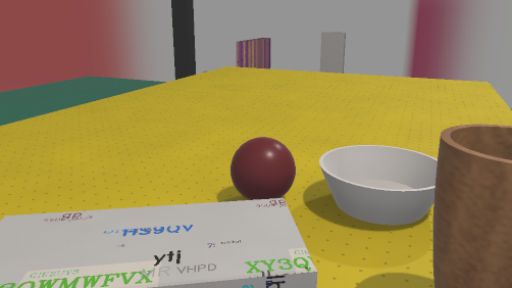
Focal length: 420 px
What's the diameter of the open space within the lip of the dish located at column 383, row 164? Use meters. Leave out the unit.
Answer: 0.077
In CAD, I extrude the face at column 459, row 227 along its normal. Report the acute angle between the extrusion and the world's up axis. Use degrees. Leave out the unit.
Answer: 87
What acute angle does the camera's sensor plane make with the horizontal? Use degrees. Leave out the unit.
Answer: 72
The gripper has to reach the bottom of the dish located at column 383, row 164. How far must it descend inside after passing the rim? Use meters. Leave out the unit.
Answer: 0.022
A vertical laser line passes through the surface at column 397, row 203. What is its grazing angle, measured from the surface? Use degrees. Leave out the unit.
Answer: 24
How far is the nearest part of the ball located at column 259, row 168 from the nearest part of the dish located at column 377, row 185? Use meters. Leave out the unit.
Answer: 0.016
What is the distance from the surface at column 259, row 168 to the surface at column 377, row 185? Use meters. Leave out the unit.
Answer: 0.092
